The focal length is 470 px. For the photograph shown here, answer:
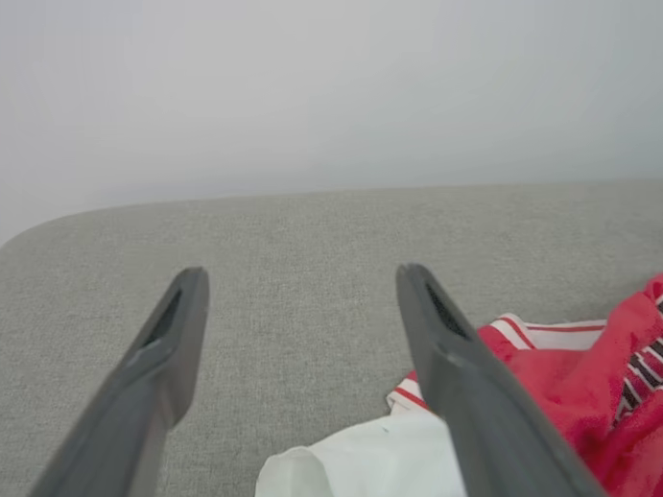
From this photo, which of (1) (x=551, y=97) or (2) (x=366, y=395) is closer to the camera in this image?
(2) (x=366, y=395)

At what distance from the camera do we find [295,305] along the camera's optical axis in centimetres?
32.4

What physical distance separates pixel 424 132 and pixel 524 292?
0.29 metres

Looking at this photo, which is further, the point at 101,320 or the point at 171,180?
the point at 171,180

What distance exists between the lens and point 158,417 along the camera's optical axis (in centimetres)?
7.5

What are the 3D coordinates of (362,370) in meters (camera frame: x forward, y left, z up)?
(0.281, -0.018, -0.071)

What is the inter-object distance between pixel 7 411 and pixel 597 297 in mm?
372

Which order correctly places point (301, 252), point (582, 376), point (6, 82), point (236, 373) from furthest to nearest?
point (6, 82) > point (301, 252) > point (236, 373) > point (582, 376)

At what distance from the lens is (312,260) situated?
14.15 inches

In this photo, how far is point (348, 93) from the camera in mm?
515

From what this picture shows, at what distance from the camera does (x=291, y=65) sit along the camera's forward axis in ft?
1.60

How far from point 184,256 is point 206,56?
0.751ft

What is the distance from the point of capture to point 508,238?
14.19 inches

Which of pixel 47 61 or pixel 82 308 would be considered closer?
pixel 82 308

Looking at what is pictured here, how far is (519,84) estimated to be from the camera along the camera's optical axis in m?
0.53

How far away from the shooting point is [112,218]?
17.04 inches

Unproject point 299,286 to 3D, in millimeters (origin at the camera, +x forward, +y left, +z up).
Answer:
(339, 23, -27)

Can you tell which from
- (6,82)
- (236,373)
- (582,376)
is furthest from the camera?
(6,82)

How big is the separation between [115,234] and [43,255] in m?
0.06

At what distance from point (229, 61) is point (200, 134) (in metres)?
0.09

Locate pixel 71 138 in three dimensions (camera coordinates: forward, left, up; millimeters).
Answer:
(510, 296, 124)

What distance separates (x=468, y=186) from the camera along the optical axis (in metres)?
0.42

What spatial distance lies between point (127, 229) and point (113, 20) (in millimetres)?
215
